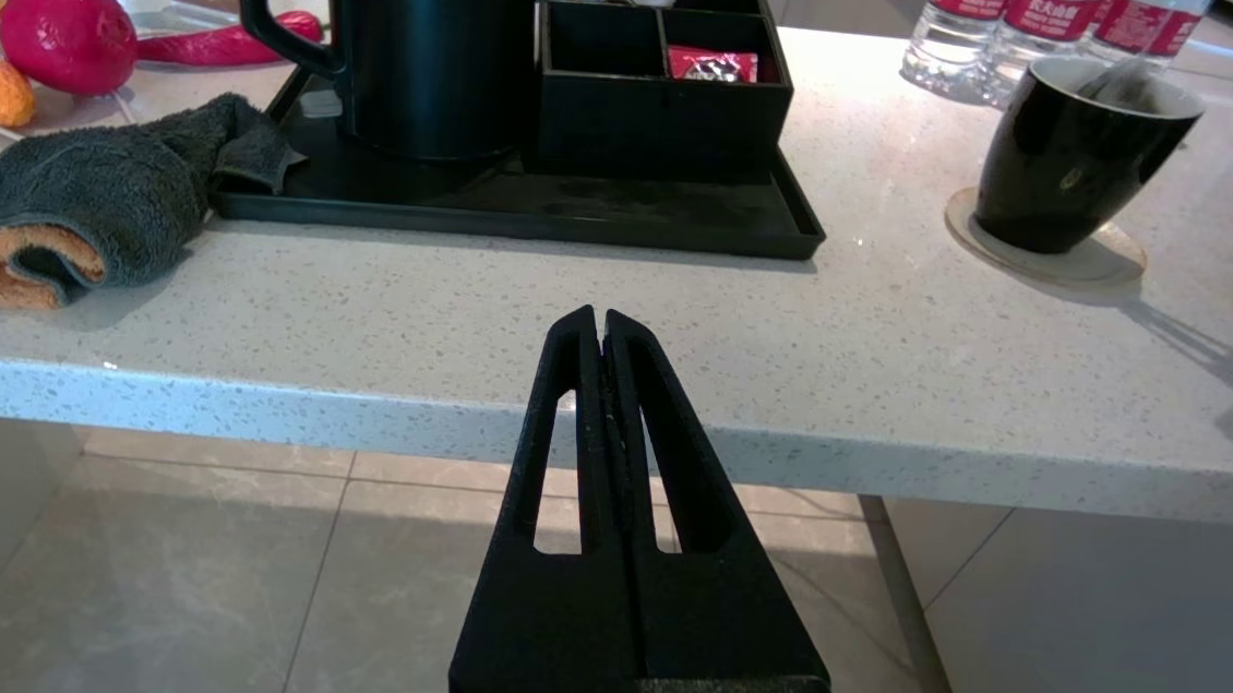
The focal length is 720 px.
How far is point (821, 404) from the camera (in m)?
0.34
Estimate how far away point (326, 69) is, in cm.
44.7
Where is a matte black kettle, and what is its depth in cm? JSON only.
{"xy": [423, 58], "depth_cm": 42.5}
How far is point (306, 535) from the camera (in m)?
1.27
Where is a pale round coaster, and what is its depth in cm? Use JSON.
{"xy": [1108, 262], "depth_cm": 44.8}
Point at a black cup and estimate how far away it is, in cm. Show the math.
Location: (1078, 151)
Edge pixels: (1001, 121), (1139, 188)
Apparent span = √((1139 − 1001)² + (188 − 121)²) = 153 px
Physical span ≈ 8.4 cm
Distance = focal length × physical span ÷ apparent span = 720 × 8.4 ÷ 153 = 39.5 cm
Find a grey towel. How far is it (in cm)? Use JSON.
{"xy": [108, 183], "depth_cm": 32.1}
